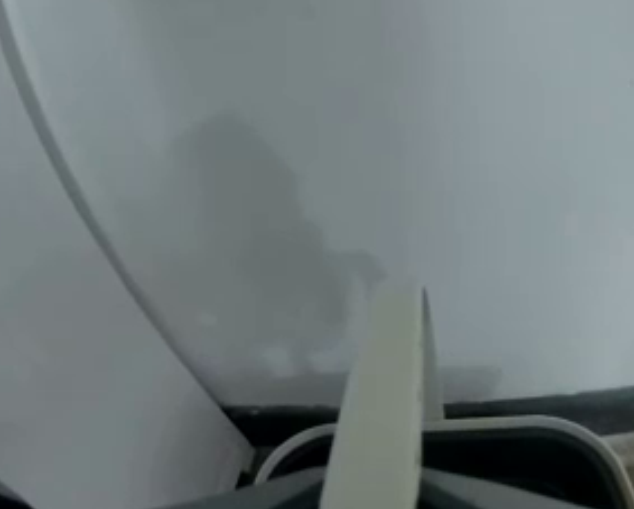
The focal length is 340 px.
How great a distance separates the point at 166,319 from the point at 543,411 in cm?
40.3

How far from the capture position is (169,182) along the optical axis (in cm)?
24.3

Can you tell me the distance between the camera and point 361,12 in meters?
0.160

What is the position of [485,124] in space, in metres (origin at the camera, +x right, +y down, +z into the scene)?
(0.093, -0.077, 0.174)

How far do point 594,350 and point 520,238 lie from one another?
149mm

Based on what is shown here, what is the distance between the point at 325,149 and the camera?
0.206 m

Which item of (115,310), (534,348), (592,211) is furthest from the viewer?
(115,310)

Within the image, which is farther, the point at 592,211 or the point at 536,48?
the point at 592,211

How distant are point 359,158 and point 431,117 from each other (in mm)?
48

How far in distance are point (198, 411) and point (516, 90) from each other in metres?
0.405

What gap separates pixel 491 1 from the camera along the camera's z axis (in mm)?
140

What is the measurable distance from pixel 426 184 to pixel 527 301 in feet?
0.408

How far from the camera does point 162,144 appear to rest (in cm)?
22.8

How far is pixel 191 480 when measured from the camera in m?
0.312

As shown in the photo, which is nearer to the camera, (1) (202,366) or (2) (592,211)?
(2) (592,211)

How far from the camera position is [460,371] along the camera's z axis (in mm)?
282

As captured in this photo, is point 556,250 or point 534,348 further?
point 534,348

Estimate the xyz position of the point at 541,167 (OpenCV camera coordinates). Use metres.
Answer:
(0.132, -0.057, 0.175)

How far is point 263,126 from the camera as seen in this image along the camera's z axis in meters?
0.207

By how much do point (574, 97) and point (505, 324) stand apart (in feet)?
0.574

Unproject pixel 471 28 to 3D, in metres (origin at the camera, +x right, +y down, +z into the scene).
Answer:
(0.075, -0.120, 0.150)

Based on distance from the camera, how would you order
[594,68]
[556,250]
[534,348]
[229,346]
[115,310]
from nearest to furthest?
[594,68]
[556,250]
[534,348]
[115,310]
[229,346]

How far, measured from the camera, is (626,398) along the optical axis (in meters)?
0.244
